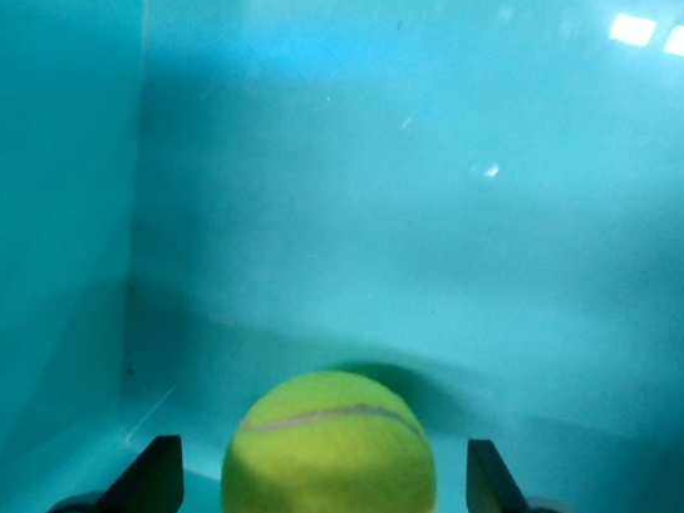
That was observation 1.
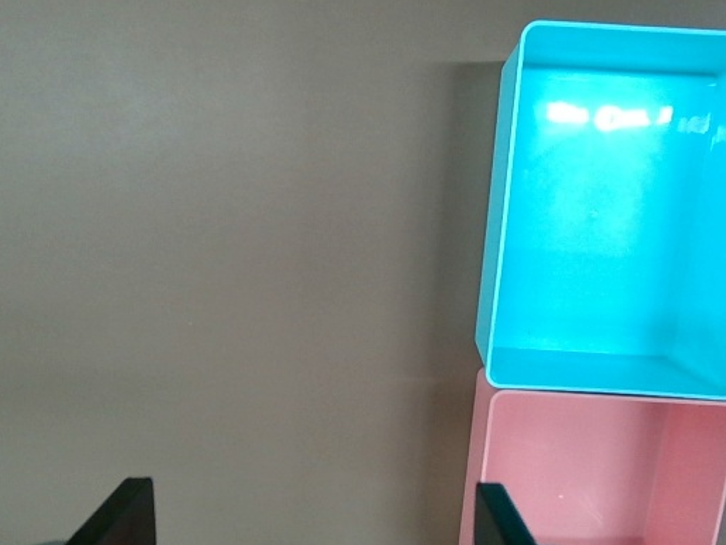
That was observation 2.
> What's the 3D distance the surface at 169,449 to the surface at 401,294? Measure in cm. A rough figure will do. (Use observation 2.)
33 cm
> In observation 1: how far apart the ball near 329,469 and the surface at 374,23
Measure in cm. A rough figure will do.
12 cm
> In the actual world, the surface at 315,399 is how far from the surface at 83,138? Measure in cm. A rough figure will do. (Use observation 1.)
10 cm
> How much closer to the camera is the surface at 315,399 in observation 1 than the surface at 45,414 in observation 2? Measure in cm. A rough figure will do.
48 cm
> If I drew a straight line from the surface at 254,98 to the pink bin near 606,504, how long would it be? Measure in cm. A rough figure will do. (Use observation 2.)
61 cm
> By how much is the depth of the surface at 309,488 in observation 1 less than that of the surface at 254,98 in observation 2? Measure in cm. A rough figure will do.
44 cm
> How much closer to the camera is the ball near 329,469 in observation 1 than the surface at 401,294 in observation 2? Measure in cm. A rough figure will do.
47 cm
